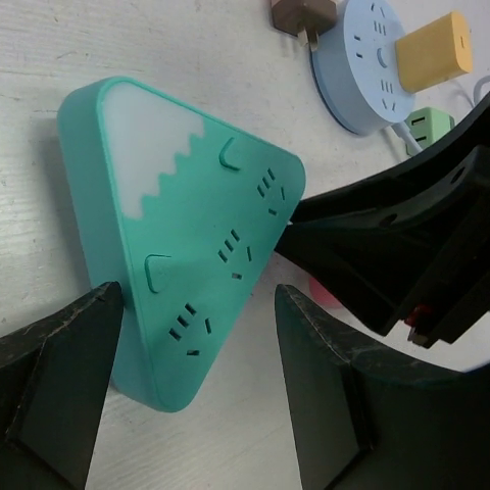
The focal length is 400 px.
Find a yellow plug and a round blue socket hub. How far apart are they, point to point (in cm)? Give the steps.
Yellow plug: pixel (435, 52), depth ≈ 28.6 cm
Round blue socket hub: pixel (368, 61), depth ≈ 28.4 cm
Gap across the image ≈ 5.0 cm
Depth gap = 28.6 − 28.4 = 0.2 cm
Total distance = √(gap across the image² + depth gap²) = √(5.0² + 0.2²) = 5.0 cm
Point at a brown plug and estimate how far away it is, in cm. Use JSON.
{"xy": [301, 15], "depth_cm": 25.9}
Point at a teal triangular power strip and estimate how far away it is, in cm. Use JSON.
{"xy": [190, 235], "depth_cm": 16.9}
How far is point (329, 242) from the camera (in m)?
0.200
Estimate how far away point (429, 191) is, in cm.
15.6
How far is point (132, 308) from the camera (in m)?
0.151
